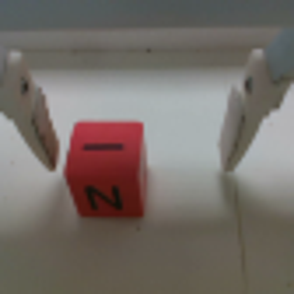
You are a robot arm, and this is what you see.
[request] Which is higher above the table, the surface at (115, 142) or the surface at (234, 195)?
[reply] The surface at (115, 142)
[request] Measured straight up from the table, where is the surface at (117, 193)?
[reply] 22 millimetres
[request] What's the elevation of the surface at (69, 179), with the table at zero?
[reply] 33 millimetres
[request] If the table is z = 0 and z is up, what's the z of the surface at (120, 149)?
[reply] 32 millimetres
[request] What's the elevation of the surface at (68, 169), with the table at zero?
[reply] 36 millimetres
